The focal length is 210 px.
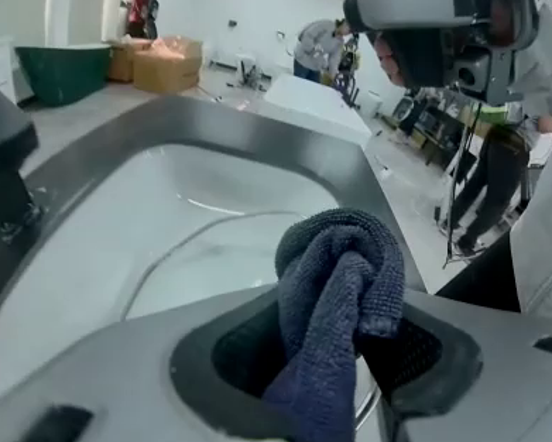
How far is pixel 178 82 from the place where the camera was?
7.672 ft

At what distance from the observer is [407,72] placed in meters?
0.125

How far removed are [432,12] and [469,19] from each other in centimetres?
3.2

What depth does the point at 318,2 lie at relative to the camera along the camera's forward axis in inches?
107.74

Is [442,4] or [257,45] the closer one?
[442,4]

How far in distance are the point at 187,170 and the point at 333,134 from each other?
3.815 feet

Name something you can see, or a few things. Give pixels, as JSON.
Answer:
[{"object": "bunched dark cloth", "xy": [336, 285]}]

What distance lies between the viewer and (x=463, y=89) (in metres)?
0.121

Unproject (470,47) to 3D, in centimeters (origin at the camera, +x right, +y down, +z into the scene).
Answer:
(15.5, -13.9, 9.0)

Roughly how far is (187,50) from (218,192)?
9.794ft

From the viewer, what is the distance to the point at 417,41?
10.4cm

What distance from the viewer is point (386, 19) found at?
0.248 feet

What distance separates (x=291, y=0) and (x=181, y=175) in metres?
4.862

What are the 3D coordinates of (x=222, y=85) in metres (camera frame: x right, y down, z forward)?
(-0.976, -2.172, 3.093)

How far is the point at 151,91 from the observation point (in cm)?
229.6

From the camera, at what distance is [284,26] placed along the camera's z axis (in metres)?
3.236

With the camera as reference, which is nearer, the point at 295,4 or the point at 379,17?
the point at 379,17

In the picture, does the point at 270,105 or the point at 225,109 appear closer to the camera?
the point at 225,109
